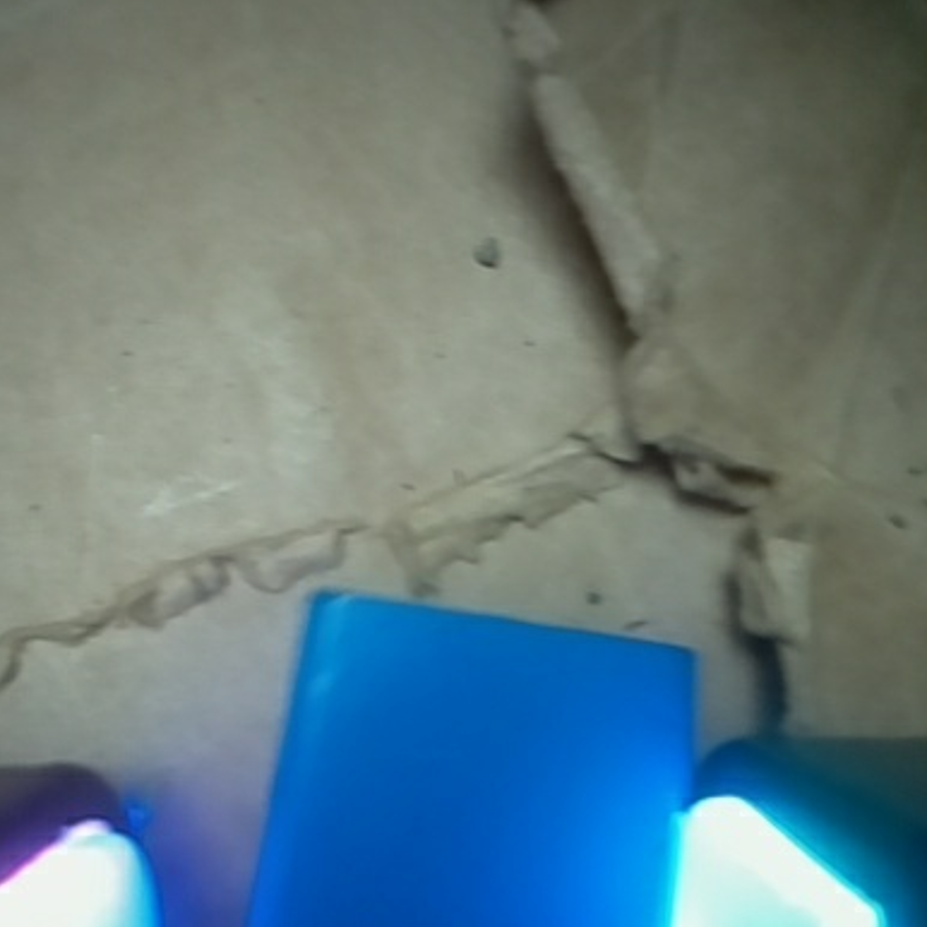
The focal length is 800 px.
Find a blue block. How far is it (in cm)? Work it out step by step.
Position in the image: (457, 925)
Endpoints: (264, 844), (666, 905)
Apparent size = sqrt((666 - 264)^2 + (905 - 844)^2) = 407 px
Physical size: about 3.4 cm
Depth = focal length * physical size / apparent size = 800 * 3.4 / 407 = 6.7 cm
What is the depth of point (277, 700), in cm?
6.8
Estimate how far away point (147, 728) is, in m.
0.067
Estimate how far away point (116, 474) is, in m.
0.070
